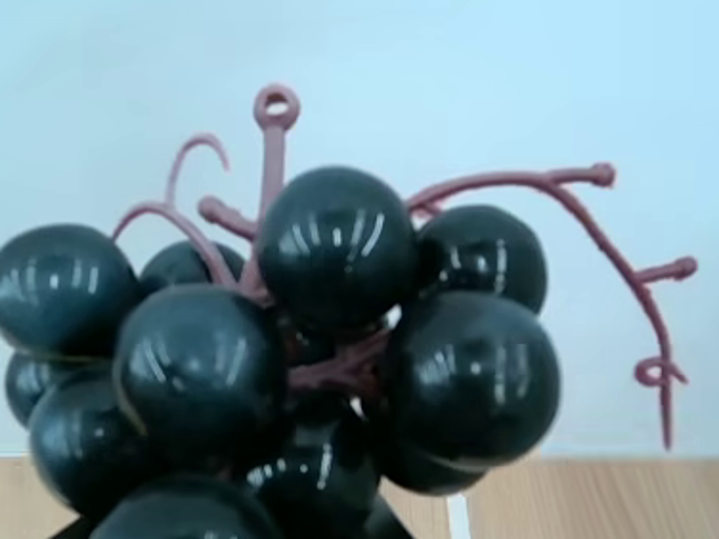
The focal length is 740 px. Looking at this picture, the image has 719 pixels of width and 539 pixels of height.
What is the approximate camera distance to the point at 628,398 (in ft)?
1.442

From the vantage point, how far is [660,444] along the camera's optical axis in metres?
0.488

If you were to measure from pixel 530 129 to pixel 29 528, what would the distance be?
366 millimetres

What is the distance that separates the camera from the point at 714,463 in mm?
498

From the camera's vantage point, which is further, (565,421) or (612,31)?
(565,421)

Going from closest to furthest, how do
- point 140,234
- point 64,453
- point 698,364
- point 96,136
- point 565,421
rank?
1. point 64,453
2. point 96,136
3. point 140,234
4. point 698,364
5. point 565,421

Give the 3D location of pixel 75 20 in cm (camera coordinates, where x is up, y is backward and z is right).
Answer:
(7.6, -22.9, -8.7)

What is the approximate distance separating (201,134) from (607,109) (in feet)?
0.473

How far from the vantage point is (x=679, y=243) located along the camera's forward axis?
0.330 meters

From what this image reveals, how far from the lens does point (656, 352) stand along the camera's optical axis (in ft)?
1.319

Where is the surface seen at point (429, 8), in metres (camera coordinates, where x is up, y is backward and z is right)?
(0.080, -0.233, 0.021)

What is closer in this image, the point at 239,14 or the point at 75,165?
the point at 239,14

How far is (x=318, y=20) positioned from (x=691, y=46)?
0.400 ft

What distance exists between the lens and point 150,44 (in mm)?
237

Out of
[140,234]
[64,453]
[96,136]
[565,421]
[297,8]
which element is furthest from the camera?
[565,421]

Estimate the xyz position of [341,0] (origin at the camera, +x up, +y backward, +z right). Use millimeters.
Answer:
(81, -230, -6)

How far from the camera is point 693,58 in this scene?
0.253 m

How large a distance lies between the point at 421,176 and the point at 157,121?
10.0 centimetres

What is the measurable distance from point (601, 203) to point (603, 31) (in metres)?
0.083

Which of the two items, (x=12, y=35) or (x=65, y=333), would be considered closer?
(x=65, y=333)

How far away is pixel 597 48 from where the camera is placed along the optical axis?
248 mm

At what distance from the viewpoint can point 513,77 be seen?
0.255 meters

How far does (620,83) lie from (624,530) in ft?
1.032
